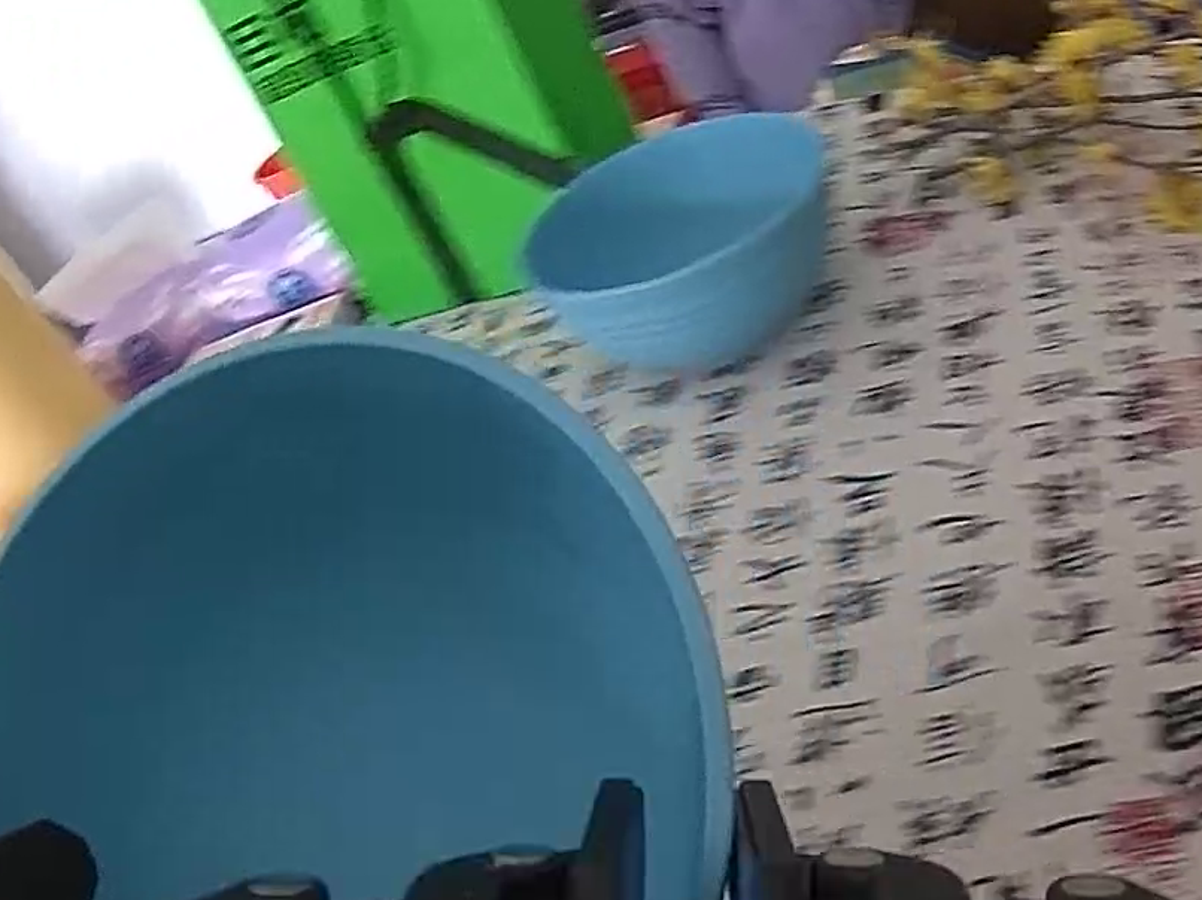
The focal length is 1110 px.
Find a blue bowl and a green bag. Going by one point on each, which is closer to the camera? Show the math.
Blue bowl: pixel (647, 286), depth ≈ 42.5 cm
Green bag: pixel (391, 3), depth ≈ 50.4 cm
Depths: 42.5 < 50.4
Answer: blue bowl
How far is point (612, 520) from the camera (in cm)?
15.2
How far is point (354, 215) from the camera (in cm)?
60.8
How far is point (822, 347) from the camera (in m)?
0.47
